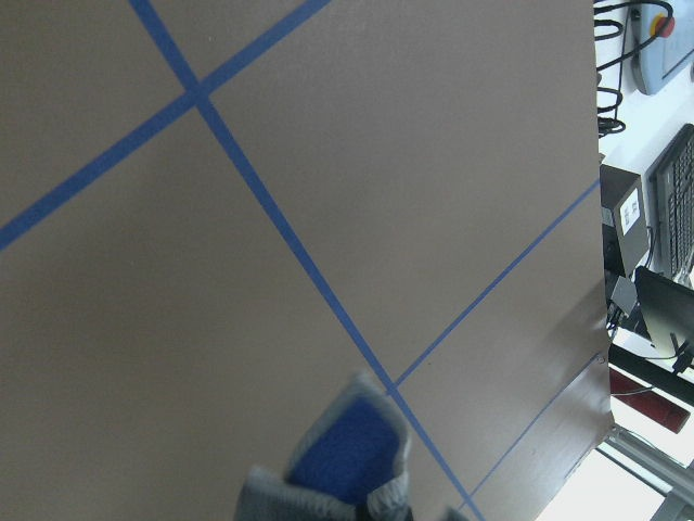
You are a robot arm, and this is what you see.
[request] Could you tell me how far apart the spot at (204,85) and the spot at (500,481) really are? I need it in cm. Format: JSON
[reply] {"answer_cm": 87.2}
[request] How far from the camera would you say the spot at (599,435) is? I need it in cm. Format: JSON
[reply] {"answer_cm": 120.1}
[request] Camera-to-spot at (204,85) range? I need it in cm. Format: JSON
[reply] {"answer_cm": 32.0}
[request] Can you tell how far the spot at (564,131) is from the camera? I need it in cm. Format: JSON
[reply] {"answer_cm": 58.5}
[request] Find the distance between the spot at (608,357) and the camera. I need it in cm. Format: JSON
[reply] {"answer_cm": 102.4}
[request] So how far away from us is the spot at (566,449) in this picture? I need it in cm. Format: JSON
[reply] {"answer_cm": 109.3}
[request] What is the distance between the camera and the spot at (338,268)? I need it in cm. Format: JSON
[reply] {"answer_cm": 45.8}
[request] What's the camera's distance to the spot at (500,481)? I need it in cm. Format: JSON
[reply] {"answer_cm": 92.2}
